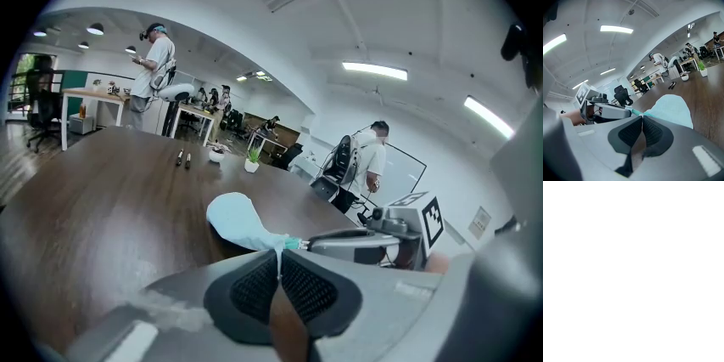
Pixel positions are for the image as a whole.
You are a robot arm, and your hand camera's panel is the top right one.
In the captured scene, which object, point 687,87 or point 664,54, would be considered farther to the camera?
point 664,54

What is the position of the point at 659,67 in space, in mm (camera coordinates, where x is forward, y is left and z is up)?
(1625, -887, 821)

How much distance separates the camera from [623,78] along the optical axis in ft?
18.47

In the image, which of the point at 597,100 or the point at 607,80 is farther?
the point at 607,80

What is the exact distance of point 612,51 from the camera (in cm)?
306.7

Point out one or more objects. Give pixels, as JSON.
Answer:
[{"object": "pouch", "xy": [672, 108]}]

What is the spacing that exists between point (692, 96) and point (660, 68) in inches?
69.80

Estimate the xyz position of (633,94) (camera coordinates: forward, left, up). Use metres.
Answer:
(5.616, 0.061, -0.390)

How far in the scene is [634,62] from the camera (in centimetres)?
373.3

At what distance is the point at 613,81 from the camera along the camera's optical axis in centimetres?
514.9

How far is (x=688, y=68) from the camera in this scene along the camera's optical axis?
2217mm

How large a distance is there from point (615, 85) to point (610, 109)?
210.06 inches

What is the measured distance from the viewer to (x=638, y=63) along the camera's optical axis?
3690mm

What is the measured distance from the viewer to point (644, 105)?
420 mm

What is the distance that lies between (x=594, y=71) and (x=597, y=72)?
360 millimetres

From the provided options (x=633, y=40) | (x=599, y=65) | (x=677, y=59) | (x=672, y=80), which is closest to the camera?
(x=672, y=80)

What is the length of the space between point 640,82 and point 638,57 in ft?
5.93

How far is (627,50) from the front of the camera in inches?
140.46
